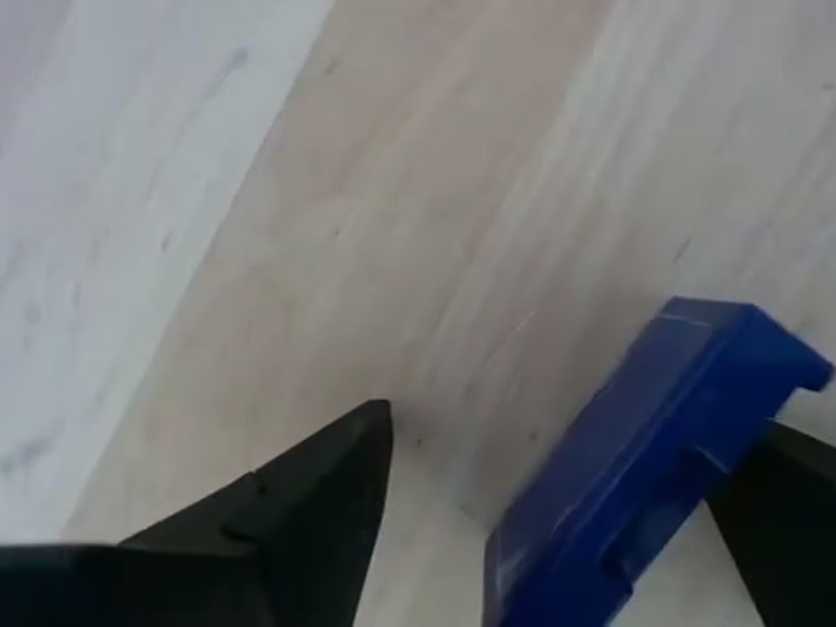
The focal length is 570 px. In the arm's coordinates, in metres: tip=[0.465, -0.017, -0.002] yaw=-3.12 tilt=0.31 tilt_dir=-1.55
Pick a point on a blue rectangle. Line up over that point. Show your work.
Blue rectangle: at (648, 461)
Where the gripper would land: (538, 417)
Error right in the image ≈ 0.012 m
Error up in the image ≈ 0.002 m
Image right, in the arm's axes = (cos(yaw), sin(yaw)) = (cos(-3.12), sin(-3.12)) = (-1.000, -0.022)
Image up, in the arm's axes = (-sin(yaw), cos(yaw)) = (0.022, -1.000)
Move = error right * image right + error up * image up = 0.012 * (-1.000, -0.022) + 0.002 * (0.022, -1.000) = (-0.012, -0.002) m
New position = tip + move = (0.465, -0.017) + (-0.012, -0.002) = (0.453, -0.019) m
Distance to move = sqrt((-0.012)^2 + (-0.002)^2) = 0.012 m
Lined up to begin with (within 0.02 m)? 0.012 < 0.02, so yes
